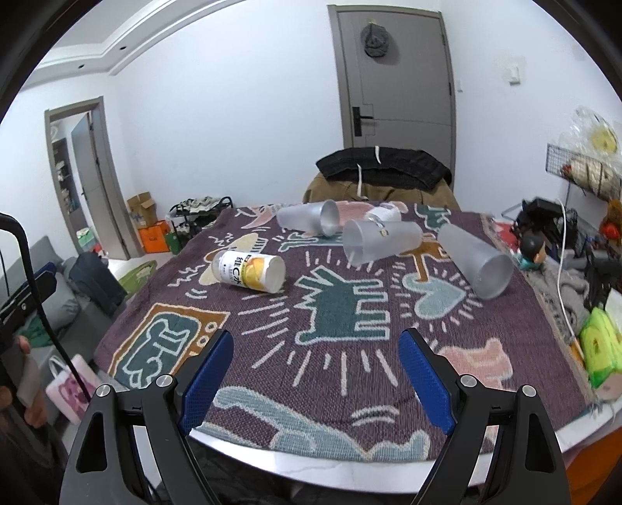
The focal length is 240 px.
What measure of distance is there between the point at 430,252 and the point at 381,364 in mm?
294

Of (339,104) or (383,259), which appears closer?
(383,259)

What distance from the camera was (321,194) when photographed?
0.84 metres

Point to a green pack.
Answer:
(601,346)

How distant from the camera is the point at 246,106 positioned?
5.118 feet

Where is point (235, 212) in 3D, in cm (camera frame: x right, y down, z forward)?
(-24.7, -17.1, 70.5)

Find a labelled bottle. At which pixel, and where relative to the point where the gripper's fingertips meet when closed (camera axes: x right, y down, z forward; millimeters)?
[251, 270], offset (-103, -31, 249)

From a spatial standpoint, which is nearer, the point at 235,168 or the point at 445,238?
the point at 445,238

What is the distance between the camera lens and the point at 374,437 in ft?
0.62

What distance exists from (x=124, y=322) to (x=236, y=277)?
9.85 inches

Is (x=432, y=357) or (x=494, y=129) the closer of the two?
(x=432, y=357)

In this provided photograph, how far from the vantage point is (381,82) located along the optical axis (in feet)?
4.31

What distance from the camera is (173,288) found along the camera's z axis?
0.44m

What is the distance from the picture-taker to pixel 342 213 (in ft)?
2.02

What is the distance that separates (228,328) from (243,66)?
6.661 ft

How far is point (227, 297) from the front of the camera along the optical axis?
406 mm

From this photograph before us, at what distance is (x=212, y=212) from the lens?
75.66 inches

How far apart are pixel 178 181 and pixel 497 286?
2.54 m

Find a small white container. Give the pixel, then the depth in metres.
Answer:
[383,214], 0.499 metres

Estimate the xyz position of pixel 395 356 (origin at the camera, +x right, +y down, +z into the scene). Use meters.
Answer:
(0.101, 0.112, 0.272)
